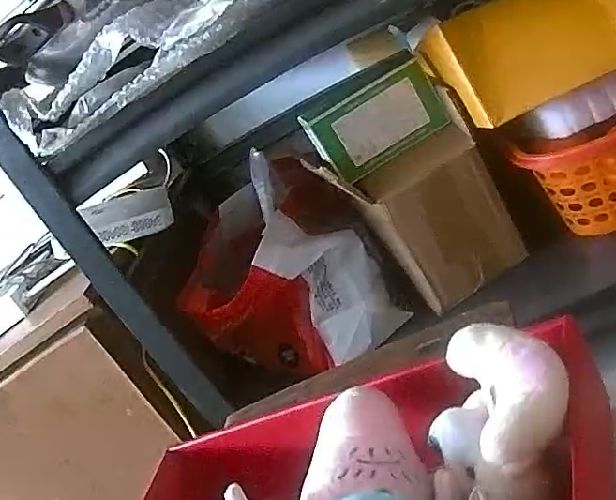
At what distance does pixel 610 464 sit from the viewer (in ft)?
0.979

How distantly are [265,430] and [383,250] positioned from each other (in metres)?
0.388

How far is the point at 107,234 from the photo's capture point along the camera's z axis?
75.1 cm

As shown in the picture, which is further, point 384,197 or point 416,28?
point 416,28

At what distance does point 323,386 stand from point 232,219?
1.106 feet

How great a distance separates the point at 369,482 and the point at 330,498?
0.063 feet

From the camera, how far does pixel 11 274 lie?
0.855 meters

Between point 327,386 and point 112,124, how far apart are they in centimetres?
29.6

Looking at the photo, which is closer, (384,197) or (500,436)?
(500,436)

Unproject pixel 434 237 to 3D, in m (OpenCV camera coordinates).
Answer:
(0.131, -0.014, 0.727)

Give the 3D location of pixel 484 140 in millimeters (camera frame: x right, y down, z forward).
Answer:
(184, -122, 732)

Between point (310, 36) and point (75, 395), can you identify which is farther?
point (75, 395)

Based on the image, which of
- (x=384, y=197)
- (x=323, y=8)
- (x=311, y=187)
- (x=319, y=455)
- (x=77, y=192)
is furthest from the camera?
(x=311, y=187)

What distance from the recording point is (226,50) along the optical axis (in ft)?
1.861

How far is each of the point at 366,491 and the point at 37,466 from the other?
25.04 inches

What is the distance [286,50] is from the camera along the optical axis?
1.862 feet

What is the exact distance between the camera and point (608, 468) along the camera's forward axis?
0.945 feet

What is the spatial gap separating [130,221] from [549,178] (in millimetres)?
449

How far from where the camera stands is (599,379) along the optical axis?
13.26 inches

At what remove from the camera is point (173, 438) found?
737 millimetres

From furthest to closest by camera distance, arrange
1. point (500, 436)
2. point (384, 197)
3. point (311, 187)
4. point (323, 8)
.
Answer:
point (311, 187) > point (384, 197) > point (323, 8) > point (500, 436)

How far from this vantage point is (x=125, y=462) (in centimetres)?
76.0

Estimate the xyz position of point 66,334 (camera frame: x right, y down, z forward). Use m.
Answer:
(-0.253, 0.077, 0.699)
